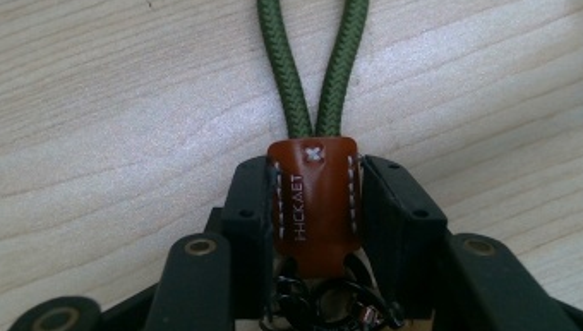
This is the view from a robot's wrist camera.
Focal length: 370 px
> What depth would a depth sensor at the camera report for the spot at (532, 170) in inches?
4.5
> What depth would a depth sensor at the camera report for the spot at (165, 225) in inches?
4.3
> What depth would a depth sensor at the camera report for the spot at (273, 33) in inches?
4.1
